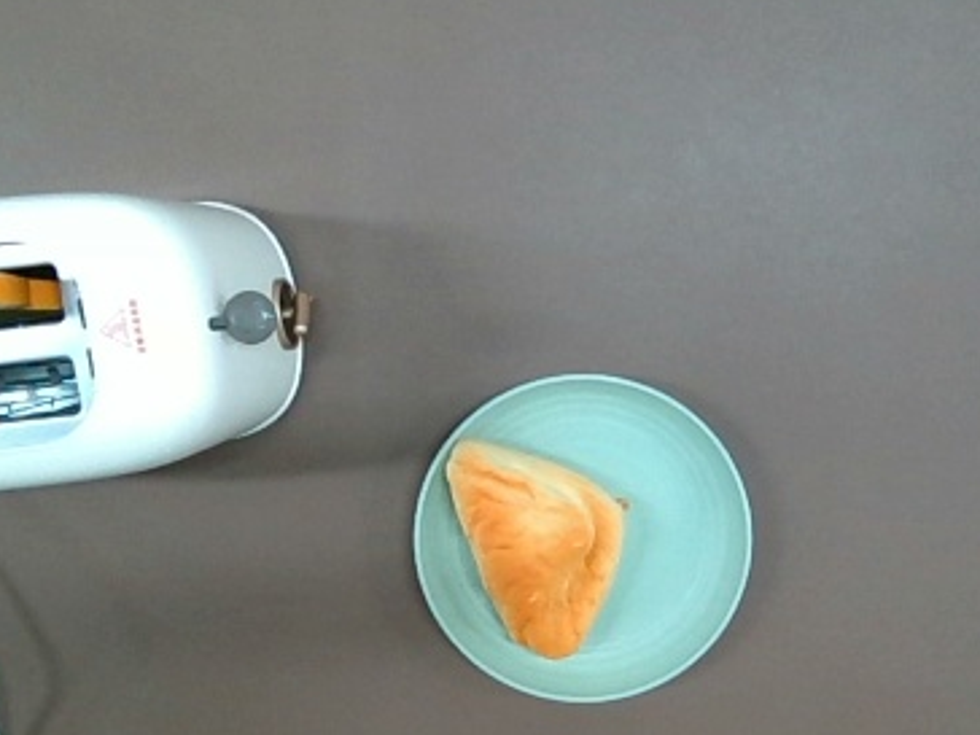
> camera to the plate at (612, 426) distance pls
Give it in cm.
The plate at (612, 426) sits about 61.5 centimetres away.
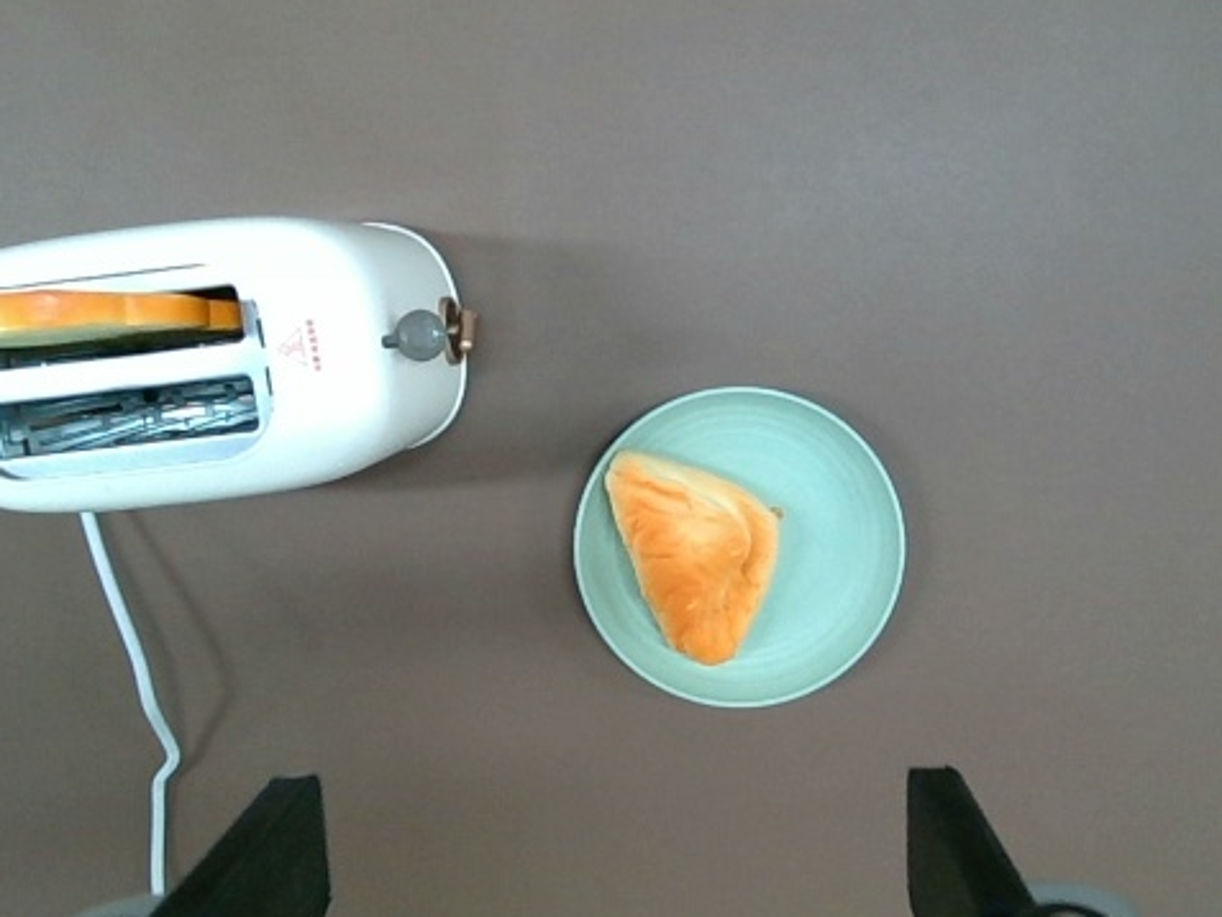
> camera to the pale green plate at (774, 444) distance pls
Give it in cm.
The pale green plate at (774, 444) sits about 60.0 centimetres away.
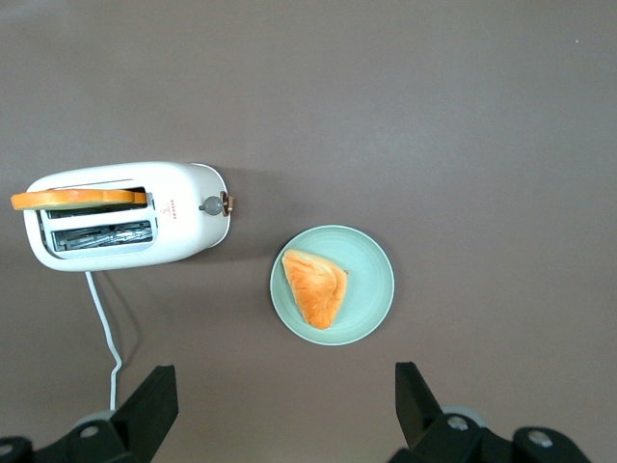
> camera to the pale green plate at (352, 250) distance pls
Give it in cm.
The pale green plate at (352, 250) sits about 60.4 centimetres away.
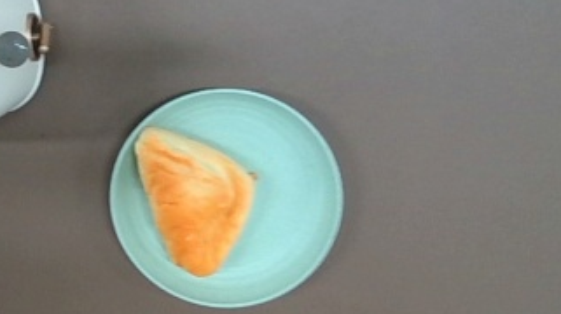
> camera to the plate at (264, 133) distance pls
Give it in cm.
The plate at (264, 133) sits about 58.4 centimetres away.
